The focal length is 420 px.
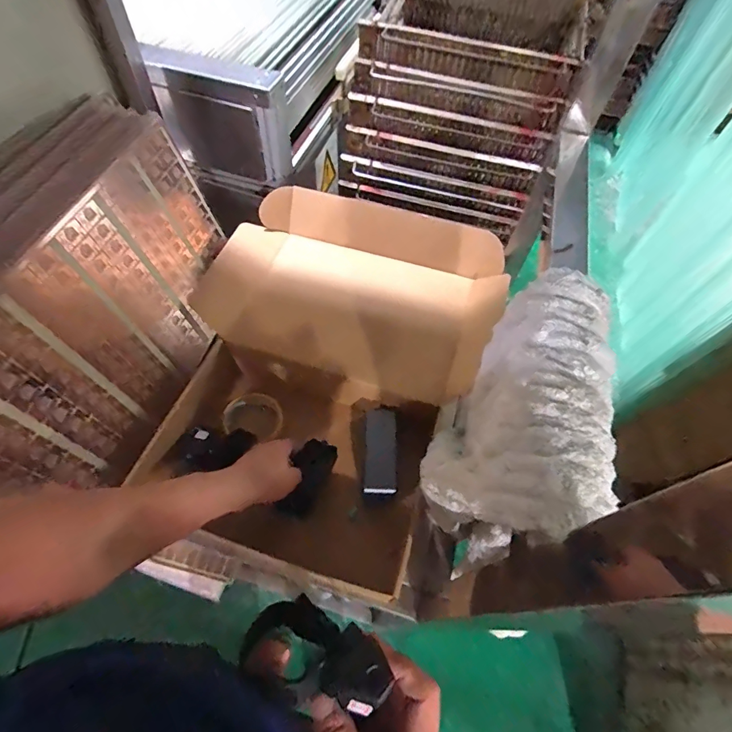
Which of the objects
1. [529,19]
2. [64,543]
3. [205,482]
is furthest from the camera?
[529,19]

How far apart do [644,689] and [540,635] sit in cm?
27.4

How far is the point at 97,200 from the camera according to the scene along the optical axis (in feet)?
1.642

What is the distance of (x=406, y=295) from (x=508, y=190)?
34.2 cm

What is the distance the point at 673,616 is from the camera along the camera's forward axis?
1.037 m

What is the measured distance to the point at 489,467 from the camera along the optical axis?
284mm

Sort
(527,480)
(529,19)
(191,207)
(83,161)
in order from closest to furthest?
(527,480), (83,161), (191,207), (529,19)

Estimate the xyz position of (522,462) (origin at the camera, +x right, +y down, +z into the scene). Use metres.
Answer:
(0.101, 0.062, 0.269)

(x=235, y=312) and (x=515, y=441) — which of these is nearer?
(x=515, y=441)

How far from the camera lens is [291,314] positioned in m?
0.718

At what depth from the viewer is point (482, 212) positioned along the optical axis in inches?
35.07

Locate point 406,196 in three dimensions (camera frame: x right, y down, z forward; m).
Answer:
(0.088, -0.367, 0.908)

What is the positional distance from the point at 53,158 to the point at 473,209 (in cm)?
72.5

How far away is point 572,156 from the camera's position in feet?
1.680

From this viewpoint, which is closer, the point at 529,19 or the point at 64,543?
the point at 64,543

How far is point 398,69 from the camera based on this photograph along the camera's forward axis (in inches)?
30.66

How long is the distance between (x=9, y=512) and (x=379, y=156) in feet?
2.709

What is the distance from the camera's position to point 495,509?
267 mm

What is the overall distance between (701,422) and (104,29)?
136.1 centimetres

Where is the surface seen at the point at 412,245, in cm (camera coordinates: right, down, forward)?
(8.2, -21.3, 74.2)

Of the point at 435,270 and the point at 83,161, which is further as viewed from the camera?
the point at 435,270

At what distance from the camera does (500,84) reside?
2.543 feet

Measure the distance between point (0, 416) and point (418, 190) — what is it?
79.7 centimetres
